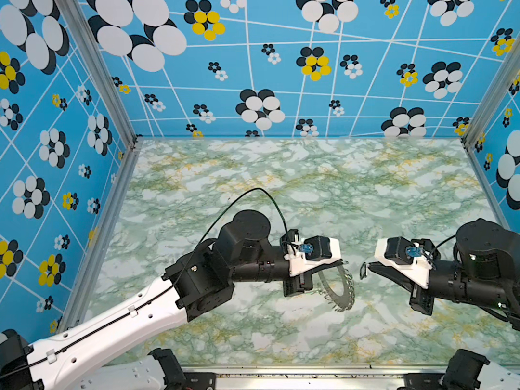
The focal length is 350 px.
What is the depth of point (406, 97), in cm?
113.3
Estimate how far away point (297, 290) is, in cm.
54.7
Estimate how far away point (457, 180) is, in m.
1.11
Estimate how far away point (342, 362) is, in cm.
79.2
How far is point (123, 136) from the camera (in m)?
1.22
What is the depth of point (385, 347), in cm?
80.8
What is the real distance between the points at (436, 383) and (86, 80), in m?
1.15
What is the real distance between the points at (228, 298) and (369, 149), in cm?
81.1
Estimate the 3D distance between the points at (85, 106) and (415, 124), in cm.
104.1
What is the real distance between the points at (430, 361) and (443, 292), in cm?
39.3
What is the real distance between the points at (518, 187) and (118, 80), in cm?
122.4
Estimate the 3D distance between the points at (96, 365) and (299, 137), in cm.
94.2
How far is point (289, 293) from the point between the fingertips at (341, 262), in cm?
10.9
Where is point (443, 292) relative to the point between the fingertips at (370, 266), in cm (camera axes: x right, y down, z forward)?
7.7, 0.9, -10.2
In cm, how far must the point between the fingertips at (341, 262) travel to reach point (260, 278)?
15.3
